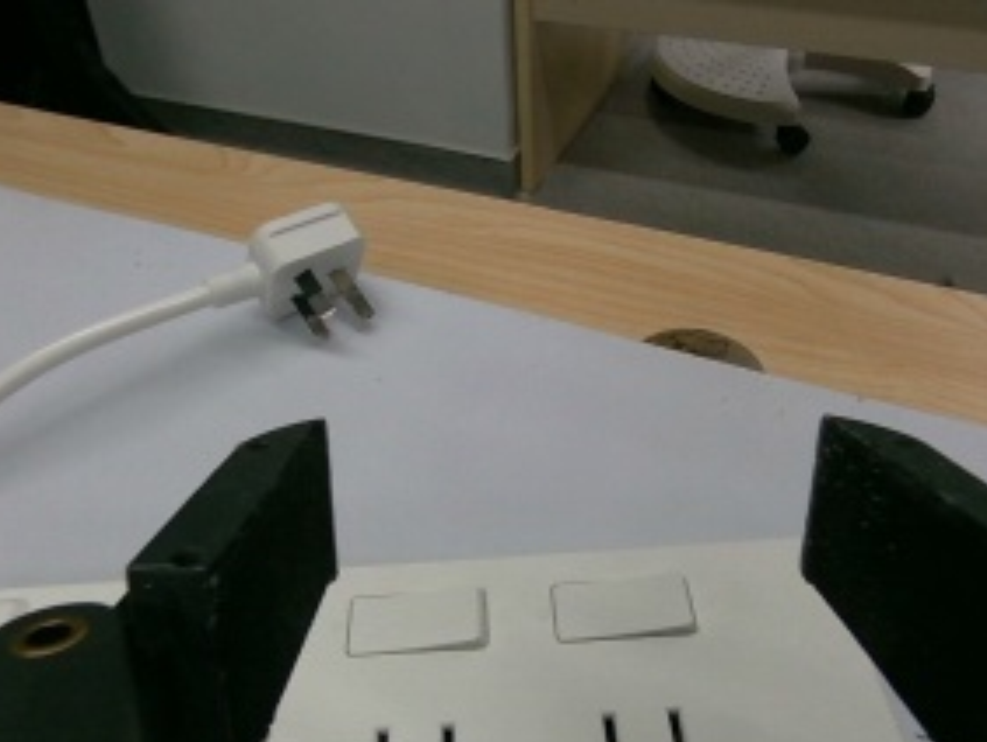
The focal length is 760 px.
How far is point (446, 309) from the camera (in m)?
0.27
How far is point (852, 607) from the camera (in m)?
0.10
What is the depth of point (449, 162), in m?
1.48
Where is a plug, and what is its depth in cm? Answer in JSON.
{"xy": [309, 243], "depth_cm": 24.9}
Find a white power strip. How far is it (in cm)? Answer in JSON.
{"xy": [617, 694], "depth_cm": 15.0}
